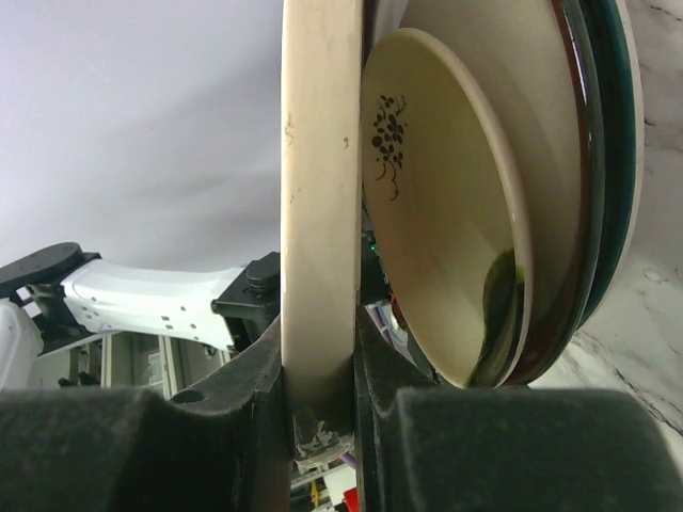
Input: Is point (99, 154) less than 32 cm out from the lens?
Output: No.
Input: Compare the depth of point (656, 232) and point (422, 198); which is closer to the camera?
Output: Point (656, 232).
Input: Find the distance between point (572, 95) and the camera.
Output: 8.5 cm.
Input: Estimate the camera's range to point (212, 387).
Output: 7.9 cm.
